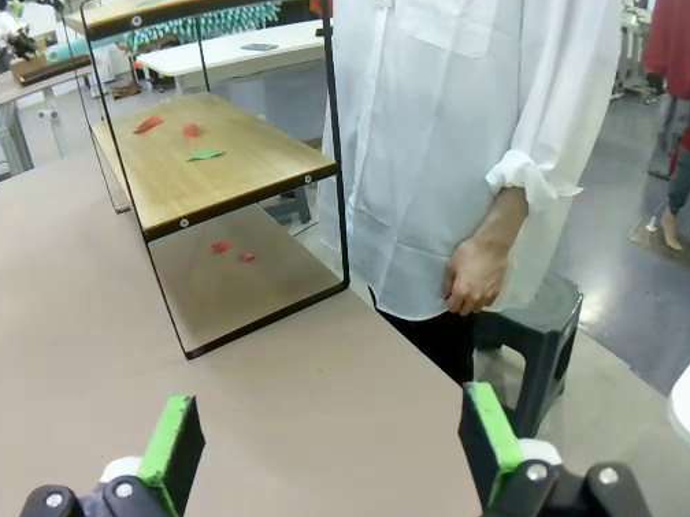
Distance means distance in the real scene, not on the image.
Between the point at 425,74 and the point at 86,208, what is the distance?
2.042 ft

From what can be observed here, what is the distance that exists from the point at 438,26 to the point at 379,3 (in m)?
0.086

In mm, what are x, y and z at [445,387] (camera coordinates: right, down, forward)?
(96, 122, 450)

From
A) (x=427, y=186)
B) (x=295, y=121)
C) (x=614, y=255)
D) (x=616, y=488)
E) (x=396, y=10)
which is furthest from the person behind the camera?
(x=295, y=121)

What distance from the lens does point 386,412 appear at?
432 millimetres

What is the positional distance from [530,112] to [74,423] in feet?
1.915

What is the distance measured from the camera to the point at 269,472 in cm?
38.4

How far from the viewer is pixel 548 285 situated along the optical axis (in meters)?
1.189

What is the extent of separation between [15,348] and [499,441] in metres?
0.604

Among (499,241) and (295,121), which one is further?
(295,121)

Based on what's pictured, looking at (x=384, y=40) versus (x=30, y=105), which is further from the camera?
(x=30, y=105)

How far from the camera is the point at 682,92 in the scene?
4.924 ft

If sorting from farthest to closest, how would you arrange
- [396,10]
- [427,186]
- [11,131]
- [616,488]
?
[11,131] > [427,186] > [396,10] > [616,488]

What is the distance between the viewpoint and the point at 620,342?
4.703ft

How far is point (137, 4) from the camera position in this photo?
0.323 m

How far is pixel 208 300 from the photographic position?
0.575m

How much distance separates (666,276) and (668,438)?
2.625 feet

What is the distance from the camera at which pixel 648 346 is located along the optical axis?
4.604ft

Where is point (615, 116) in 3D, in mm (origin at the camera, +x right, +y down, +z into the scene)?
(1981, -1021, 3124)

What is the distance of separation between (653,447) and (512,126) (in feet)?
3.531

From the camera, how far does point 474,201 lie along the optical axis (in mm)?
601

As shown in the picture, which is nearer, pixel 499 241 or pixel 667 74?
pixel 499 241

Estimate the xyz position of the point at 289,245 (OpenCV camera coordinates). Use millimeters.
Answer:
(-75, -18, 666)
